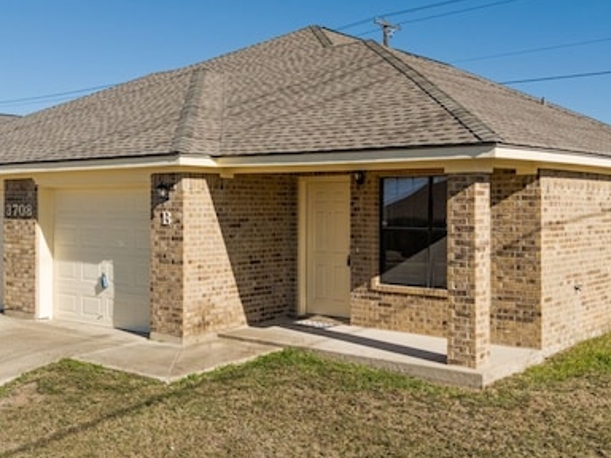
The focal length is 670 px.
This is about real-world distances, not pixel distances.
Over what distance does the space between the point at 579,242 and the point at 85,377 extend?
22.8 ft

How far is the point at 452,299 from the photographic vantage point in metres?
7.89

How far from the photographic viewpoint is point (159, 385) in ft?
25.4

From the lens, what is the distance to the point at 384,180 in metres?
10.1

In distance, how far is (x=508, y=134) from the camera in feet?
26.2

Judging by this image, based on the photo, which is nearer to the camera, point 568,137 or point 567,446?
point 567,446

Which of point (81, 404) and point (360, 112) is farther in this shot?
point (360, 112)

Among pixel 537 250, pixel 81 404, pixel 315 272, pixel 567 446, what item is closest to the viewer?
pixel 567 446

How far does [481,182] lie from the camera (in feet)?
25.5

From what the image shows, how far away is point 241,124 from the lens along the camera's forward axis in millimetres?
10559

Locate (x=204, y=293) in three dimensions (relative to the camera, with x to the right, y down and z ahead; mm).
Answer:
(-1474, 937, 9859)

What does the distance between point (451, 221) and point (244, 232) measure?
3768mm

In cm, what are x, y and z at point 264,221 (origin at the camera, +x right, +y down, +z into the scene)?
(-65, -12, 1084)

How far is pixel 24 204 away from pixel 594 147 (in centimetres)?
945

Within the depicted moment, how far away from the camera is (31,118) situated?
15.2 m

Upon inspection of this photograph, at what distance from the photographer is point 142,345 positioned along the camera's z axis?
960cm

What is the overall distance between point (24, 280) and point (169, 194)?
156 inches

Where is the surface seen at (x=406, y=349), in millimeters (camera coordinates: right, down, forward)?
(1320, 1563, 8830)

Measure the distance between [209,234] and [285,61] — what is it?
5.13 meters

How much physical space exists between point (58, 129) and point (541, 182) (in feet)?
29.7

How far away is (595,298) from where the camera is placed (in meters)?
10.2

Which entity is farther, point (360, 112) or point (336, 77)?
point (336, 77)

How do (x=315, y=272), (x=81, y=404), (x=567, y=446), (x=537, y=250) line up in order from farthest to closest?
(x=315, y=272) → (x=537, y=250) → (x=81, y=404) → (x=567, y=446)
